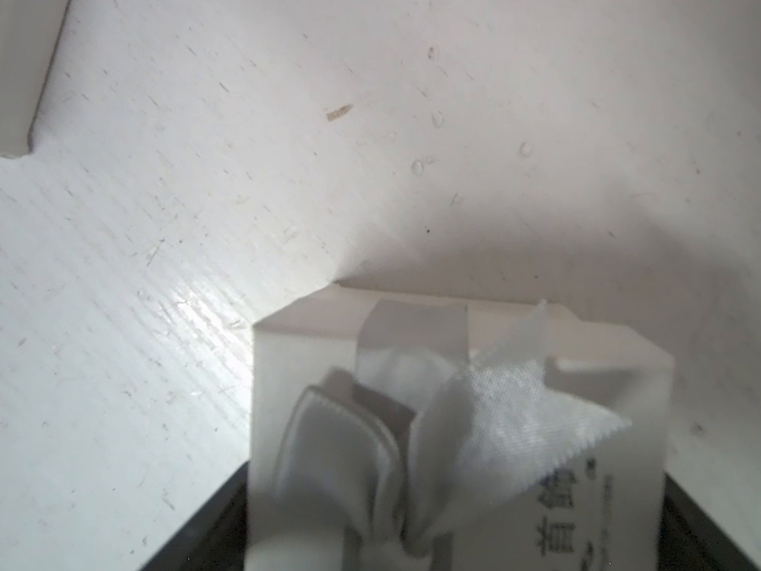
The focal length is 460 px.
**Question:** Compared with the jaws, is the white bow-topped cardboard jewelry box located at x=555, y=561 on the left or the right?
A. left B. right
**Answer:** B. right

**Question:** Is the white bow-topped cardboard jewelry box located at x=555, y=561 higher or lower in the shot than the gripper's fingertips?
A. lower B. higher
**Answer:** A. lower

